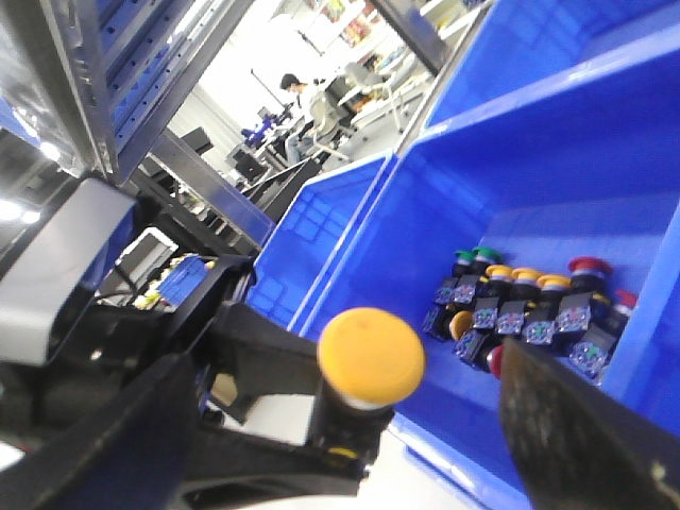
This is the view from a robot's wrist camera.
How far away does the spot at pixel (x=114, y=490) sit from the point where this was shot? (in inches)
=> around 3.1 inches
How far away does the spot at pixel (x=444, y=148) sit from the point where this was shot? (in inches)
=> around 25.2 inches
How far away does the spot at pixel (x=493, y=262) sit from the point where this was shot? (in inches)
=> around 24.9 inches
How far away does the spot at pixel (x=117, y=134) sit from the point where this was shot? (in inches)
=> around 36.1 inches
